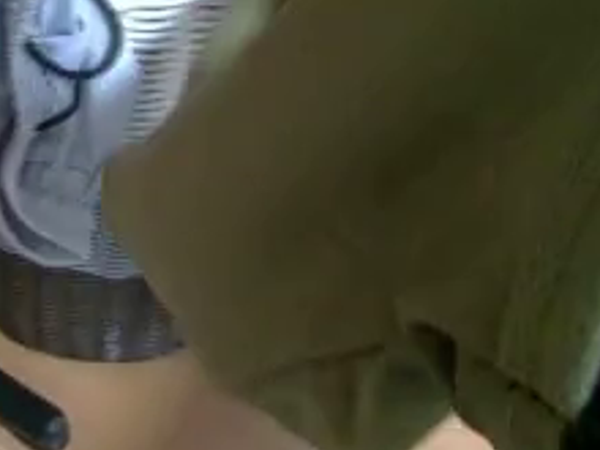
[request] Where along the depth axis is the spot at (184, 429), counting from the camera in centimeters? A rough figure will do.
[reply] 82 centimeters
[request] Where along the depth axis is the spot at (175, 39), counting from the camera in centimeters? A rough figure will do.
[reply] 53 centimeters
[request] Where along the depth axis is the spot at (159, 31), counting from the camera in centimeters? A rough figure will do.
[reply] 52 centimeters
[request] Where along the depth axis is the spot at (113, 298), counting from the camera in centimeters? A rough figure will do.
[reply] 74 centimeters
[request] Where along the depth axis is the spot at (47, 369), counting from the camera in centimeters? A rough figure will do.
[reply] 82 centimeters
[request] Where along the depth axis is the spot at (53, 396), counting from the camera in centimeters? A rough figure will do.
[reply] 81 centimeters
